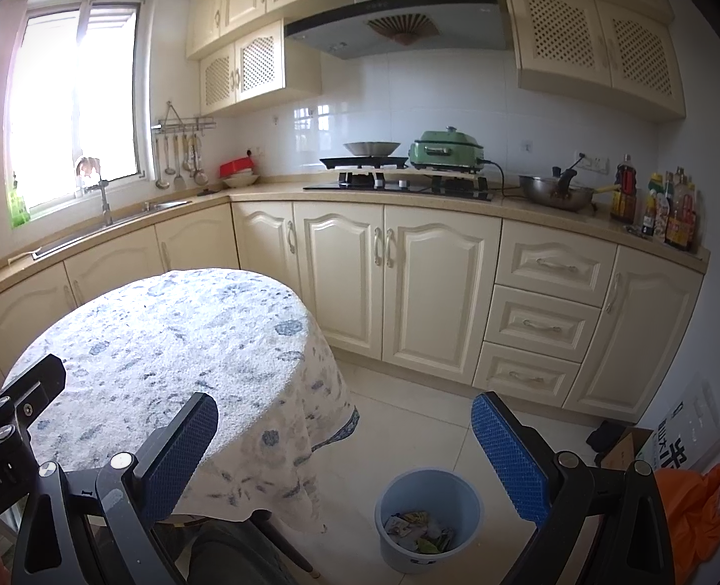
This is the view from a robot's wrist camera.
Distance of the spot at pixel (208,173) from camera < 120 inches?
yes

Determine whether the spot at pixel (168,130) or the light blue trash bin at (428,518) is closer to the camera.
the light blue trash bin at (428,518)

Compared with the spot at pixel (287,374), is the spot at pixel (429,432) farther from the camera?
yes

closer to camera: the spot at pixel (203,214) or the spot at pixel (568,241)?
the spot at pixel (568,241)

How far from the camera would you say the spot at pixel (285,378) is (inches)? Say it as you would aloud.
twelve inches

